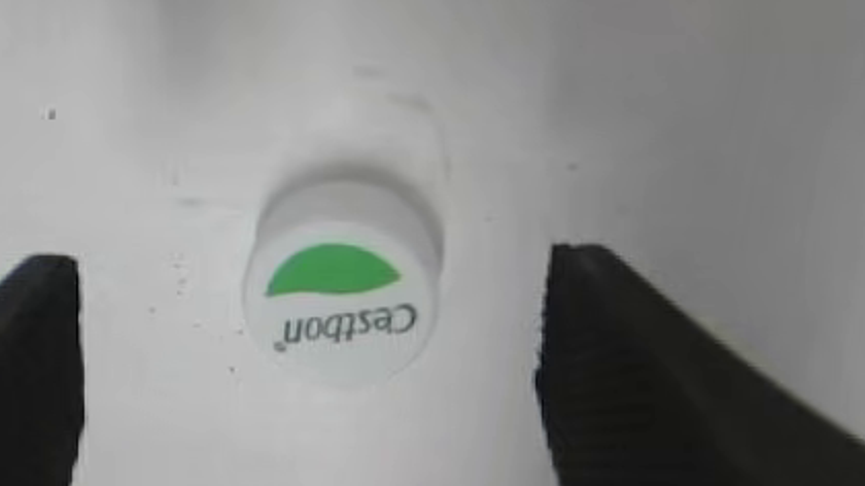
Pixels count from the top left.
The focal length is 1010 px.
fingertip-to-cap near 340,295 lateral offset (centimetres; use signs: + is right) ... 0.5
forward gap from fingertips along the tool axis to the cap near 340,295 (centimetres) ... 3.0
